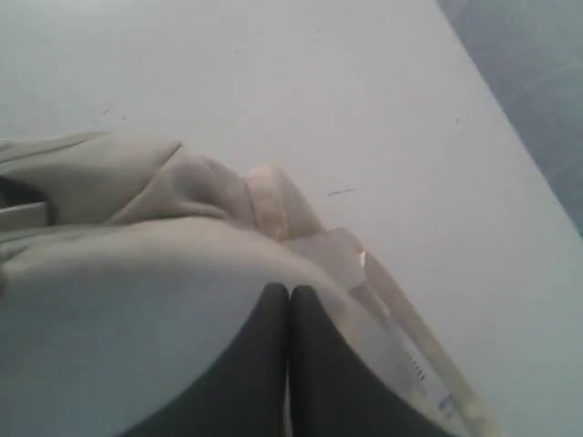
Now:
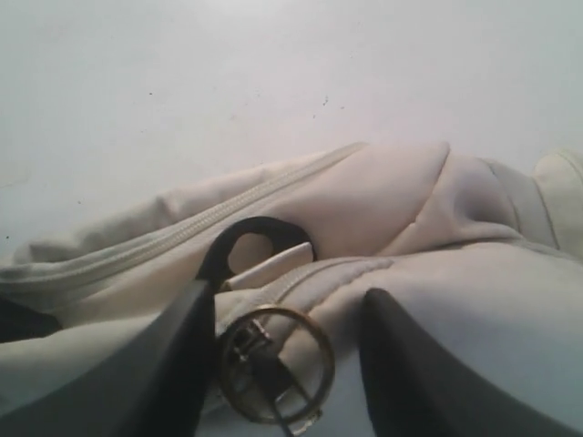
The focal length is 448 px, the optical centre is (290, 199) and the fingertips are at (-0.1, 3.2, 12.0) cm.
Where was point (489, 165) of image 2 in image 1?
[208, 162]
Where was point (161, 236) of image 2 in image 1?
out of view
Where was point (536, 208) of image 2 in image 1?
[244, 198]
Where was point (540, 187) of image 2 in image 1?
[248, 184]
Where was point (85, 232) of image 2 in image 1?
out of view
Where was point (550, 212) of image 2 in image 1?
[253, 202]
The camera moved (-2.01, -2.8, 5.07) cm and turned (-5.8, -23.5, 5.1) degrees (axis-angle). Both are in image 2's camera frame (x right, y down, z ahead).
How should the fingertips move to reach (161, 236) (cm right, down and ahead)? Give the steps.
Same point in image 1: out of view, so can't triangulate
Depth by eye ≈ 17.1 cm
Right of the camera = (x − centre x) × depth / focal length = (161 − 290) × 17.1 / 448 = -4.9 cm
Down from the camera = (y − centre y) × depth / focal length = (236 − 199) × 17.1 / 448 = 1.4 cm
Offset = (right, down, depth) − fingertips = (-4.9, 1.4, 17.1) − (-0.1, 3.2, 12.0) = (-4.8, -1.8, 5.1) cm
Would closing now pinch that exact spot? no
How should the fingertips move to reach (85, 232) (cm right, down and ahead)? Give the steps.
Same point in image 1: out of view, so can't triangulate
Depth by eye ≈ 17.0 cm
Right of the camera = (x − centre x) × depth / focal length = (85 − 290) × 17.0 / 448 = -7.8 cm
Down from the camera = (y − centre y) × depth / focal length = (232 − 199) × 17.0 / 448 = 1.3 cm
Offset = (right, down, depth) − fingertips = (-7.8, 1.3, 17.0) − (-0.1, 3.2, 12.0) = (-7.7, -1.9, 5.0) cm
Would closing now pinch that exact spot? no
